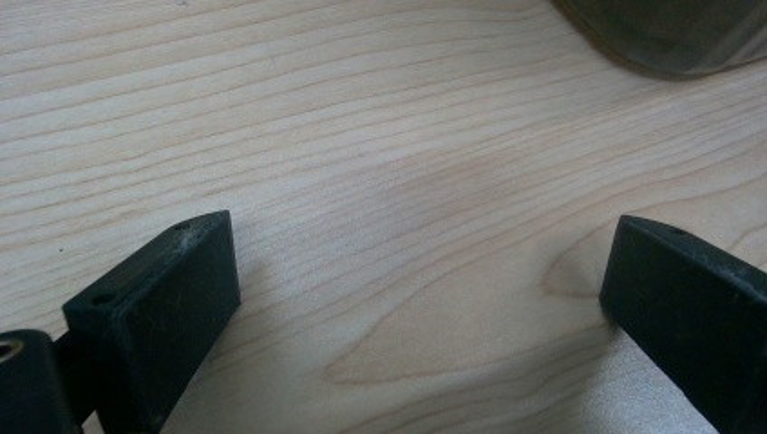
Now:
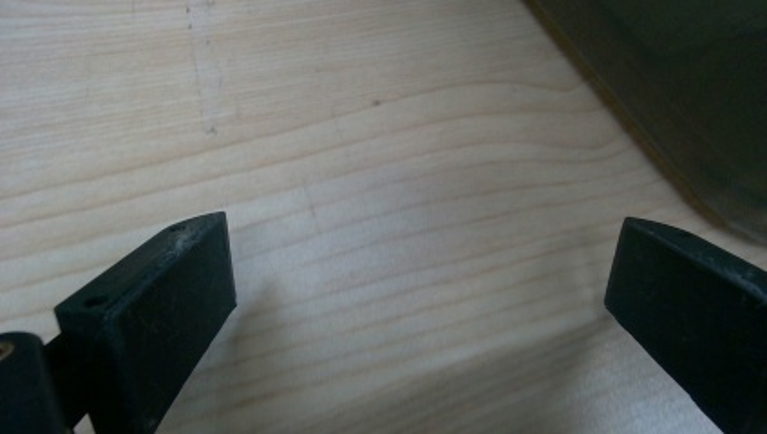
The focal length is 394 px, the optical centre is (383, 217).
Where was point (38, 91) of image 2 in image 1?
out of view
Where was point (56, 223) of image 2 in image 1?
[46, 74]
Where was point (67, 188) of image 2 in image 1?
[54, 49]
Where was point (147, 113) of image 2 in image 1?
out of view
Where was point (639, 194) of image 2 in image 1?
[555, 43]
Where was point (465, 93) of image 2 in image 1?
out of view
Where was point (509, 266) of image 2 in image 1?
[440, 96]
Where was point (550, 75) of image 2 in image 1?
out of view
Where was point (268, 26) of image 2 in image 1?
out of view
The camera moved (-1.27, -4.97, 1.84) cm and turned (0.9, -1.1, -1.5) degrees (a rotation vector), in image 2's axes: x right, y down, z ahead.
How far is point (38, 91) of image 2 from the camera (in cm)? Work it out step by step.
In image 1: out of view, so can't triangulate
Estimated depth ~ 13.6 cm
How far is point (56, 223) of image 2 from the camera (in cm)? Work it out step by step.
In image 1: (46, 74)
Lens distortion: small
With the camera's turn undone = (46, 74) rotated by (-0.9, 1.1, 1.5) degrees = (64, 75)
Disparity in y = 75 - 223 = -148 px
Pixels from centre = 75 - 217 = -142 px
Depth = (focal length * move down - pixels from centre * move ahead) / disparity = (394 * (-4.97) - (-142) * 1.84) / (-148) = (-1958.18 - (-261.28)) / (-148) = -1696.9 / (-148) = 11.5 cm
